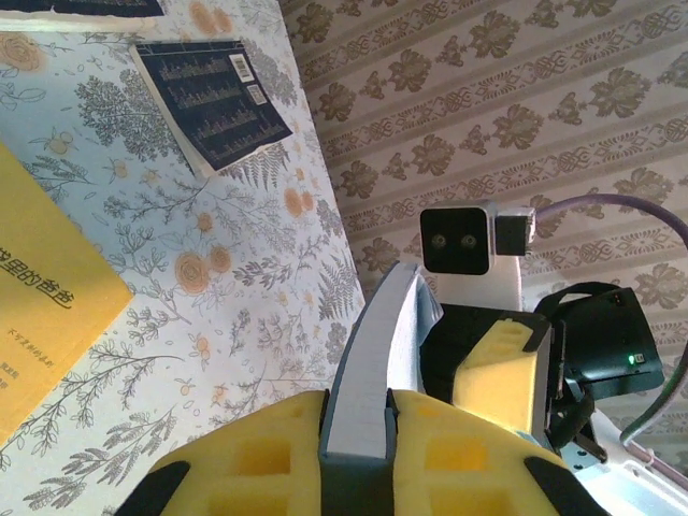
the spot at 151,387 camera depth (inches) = 12.6
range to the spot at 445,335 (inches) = 9.5
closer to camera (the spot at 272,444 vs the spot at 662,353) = spot at 272,444
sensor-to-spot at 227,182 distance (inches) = 17.9
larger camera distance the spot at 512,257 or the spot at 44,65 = spot at 44,65
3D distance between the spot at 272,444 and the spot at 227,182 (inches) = 16.4
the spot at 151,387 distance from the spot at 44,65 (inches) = 9.8
